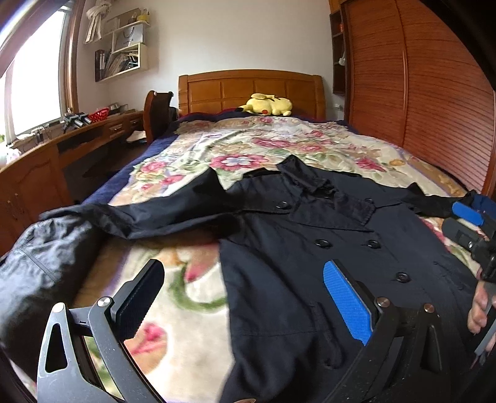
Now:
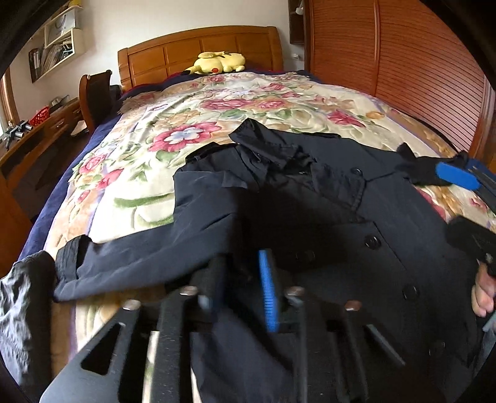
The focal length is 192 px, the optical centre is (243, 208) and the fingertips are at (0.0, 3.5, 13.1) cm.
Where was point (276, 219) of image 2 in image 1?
[304, 220]
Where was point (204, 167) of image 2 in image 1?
[255, 183]
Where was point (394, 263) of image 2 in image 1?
[390, 259]
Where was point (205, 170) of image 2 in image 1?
[256, 185]
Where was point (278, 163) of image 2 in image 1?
[310, 189]
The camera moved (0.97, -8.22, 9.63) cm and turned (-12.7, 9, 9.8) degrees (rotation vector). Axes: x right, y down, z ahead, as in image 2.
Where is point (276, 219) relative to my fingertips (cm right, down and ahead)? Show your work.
In image 1: (304, 220)
Lens distortion: small
Corrected for the turn = (304, 220) rotated by (12.7, -9, -9.8) degrees = (270, 170)
Disparity in y = 170 - 219 = -49 px
Pixels from centre = 170 - 208 = -38 px
Depth = (focal length * move down - pixels from centre * move ahead) / disparity = (192 * (-8.22) - (-38) * 9.63) / (-49) = (-1578.24 - (-365.94)) / (-49) = -1212.3 / (-49) = 24.7 cm
Right of the camera: about 4.4 cm
Down from the camera: about 1.4 cm
From the fingertips = (right, down, depth) - fingertips = (4.4, 1.4, 24.7) - (0.0, 3.5, 13.1) = (4.4, -2.1, 11.6) cm
Would the fingertips close on that exact spot? no
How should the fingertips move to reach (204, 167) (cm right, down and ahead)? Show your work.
In image 1: (255, 183)
Lens distortion: small
Corrected for the turn = (255, 183) rotated by (12.7, -9, -9.8) degrees = (216, 138)
Disparity in y = 138 - 167 = -29 px
Pixels from centre = 138 - 208 = -70 px
Depth = (focal length * move down - pixels from centre * move ahead) / disparity = (192 * (-8.22) - (-70) * 9.63) / (-29) = (-1578.24 - (-674.1)) / (-29) = -904.14 / (-29) = 31.2 cm
Right of the camera: about -6.5 cm
Down from the camera: about -6.8 cm
From the fingertips = (right, down, depth) - fingertips = (-6.5, -6.8, 31.2) - (0.0, 3.5, 13.1) = (-6.5, -10.3, 18.1) cm
Would the fingertips close on that exact spot? no
